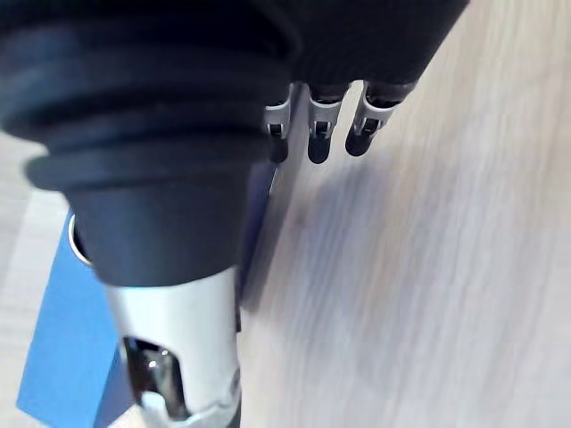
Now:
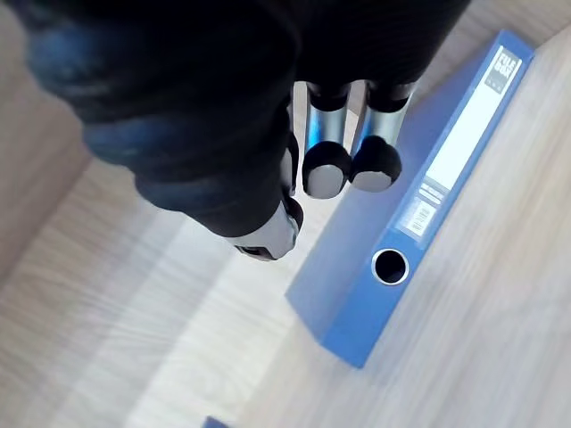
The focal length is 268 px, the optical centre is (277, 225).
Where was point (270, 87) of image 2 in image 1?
on the gripper
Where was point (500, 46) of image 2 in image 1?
out of view
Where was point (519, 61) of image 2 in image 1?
out of view
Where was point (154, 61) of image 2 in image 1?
on the gripper
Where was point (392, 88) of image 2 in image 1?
on the gripper
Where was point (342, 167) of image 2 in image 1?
moved
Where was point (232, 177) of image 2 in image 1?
on the gripper
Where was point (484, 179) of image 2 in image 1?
[425, 108]
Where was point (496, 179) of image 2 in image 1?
[445, 106]
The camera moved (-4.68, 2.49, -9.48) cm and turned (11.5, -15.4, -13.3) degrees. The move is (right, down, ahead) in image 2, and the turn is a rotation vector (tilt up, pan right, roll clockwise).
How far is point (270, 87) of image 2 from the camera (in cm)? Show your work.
Match in image 1: it moves with the camera, so can't triangulate
Depth ≈ 5.8 cm
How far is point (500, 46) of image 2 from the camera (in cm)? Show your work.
Match in image 1: out of view, so can't triangulate
Depth ≈ 23.2 cm
